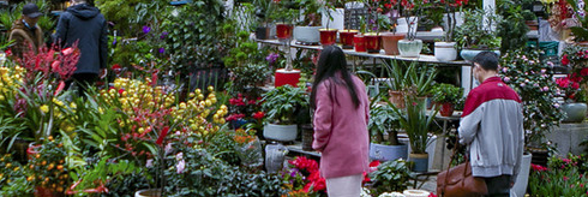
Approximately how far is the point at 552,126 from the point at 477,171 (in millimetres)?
3275

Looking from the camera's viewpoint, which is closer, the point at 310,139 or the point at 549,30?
the point at 310,139

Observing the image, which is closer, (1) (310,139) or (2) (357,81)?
(2) (357,81)

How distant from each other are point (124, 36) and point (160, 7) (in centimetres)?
110

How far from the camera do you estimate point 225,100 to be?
9.77 m

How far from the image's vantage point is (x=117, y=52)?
42.2 ft

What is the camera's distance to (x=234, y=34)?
11685mm

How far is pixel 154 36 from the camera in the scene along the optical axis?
1226cm

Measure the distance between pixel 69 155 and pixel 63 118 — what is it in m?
0.87

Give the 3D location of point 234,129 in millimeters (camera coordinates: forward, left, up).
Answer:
(10265, 694, -357)

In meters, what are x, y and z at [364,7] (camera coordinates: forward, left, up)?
(11.32, -0.89, 1.15)

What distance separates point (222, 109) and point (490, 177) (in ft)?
7.52

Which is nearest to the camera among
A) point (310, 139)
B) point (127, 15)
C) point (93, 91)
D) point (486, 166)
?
point (486, 166)

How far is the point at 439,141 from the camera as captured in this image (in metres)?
10.0

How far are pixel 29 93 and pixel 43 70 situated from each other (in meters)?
0.43

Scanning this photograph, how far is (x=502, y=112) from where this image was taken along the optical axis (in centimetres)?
633

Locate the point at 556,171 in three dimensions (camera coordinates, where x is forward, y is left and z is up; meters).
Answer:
(9.01, -2.64, -0.73)

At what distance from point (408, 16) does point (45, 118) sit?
4.82m

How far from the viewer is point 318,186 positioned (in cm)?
829

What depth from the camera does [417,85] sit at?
9.28m

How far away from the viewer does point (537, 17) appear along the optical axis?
15655 mm

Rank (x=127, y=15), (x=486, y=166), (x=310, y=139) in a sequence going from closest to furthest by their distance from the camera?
(x=486, y=166), (x=310, y=139), (x=127, y=15)

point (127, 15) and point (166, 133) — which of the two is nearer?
point (166, 133)
